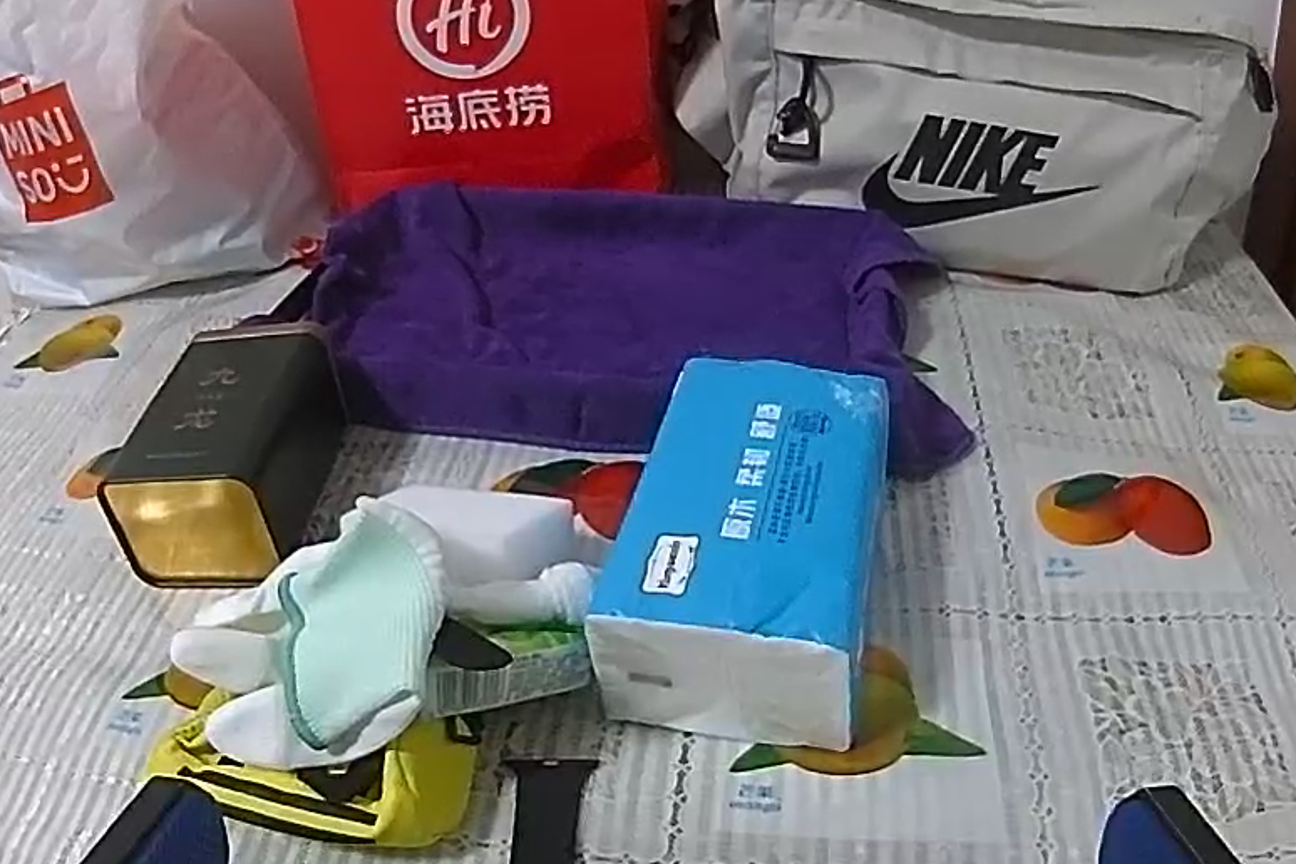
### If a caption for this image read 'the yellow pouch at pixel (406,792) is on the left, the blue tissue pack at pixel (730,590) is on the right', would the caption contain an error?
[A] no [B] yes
A

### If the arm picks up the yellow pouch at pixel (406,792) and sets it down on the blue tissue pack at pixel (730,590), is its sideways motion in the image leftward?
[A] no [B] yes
A

